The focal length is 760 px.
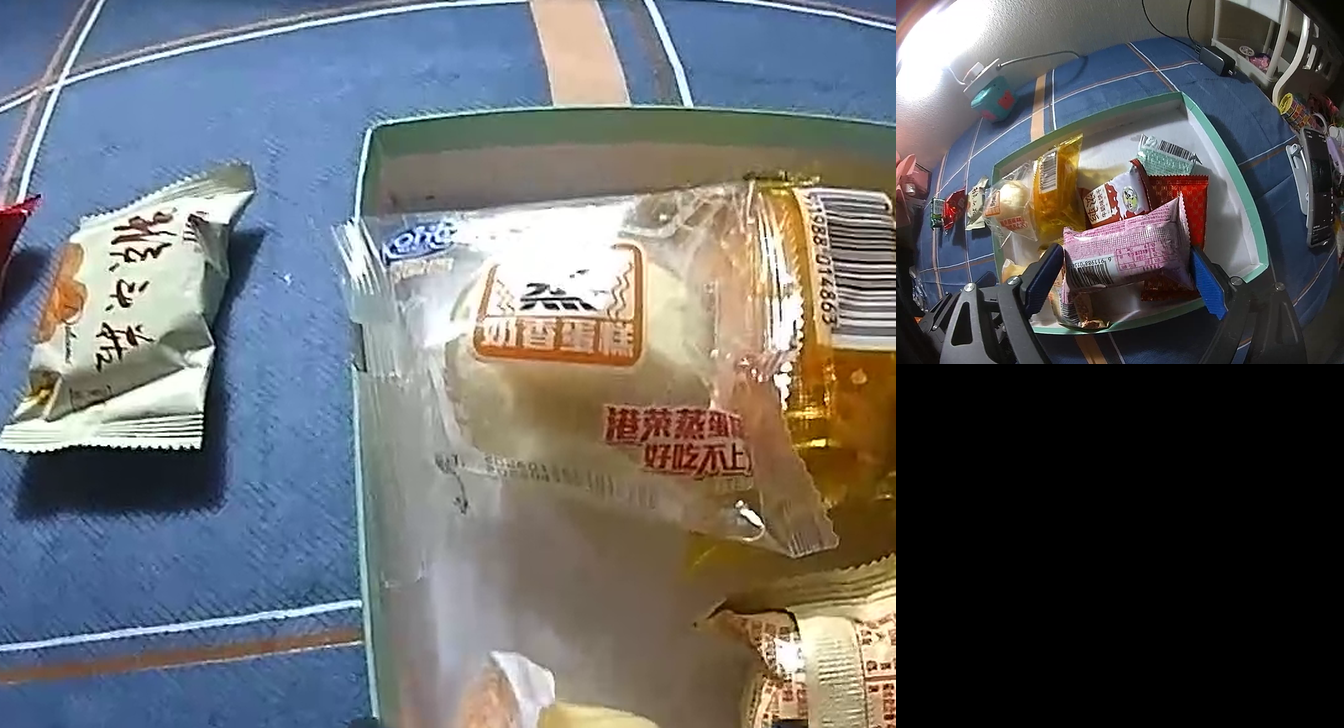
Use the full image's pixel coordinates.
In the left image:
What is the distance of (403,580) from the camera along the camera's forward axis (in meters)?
0.164

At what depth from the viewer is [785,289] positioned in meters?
0.152

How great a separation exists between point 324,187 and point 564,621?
14.9 centimetres

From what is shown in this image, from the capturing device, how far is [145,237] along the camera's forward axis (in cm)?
20.6

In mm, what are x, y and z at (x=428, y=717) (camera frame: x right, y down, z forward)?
(-6, 77, 154)

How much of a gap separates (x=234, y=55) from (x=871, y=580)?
278mm

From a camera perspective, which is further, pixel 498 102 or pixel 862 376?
pixel 498 102

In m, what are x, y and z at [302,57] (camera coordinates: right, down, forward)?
(-0.057, -0.117, 0.268)

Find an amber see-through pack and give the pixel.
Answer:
(848, 359)

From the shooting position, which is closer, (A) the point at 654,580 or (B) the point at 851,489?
(B) the point at 851,489

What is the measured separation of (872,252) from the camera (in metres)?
0.153

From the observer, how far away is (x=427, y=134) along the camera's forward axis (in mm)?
206

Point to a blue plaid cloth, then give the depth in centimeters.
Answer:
[144,582], 17.7 centimeters

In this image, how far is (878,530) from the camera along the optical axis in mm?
138

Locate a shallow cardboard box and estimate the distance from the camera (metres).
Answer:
(378, 483), 0.156 metres

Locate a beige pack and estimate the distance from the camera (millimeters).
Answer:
(836,718), 114 millimeters

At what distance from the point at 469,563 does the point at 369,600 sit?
36 millimetres

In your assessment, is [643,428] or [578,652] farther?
[578,652]

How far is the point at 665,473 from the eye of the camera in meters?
0.130

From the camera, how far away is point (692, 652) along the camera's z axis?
15.8 cm

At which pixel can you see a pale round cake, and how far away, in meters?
(576, 359), 0.131 meters

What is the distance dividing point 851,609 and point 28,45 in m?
0.394
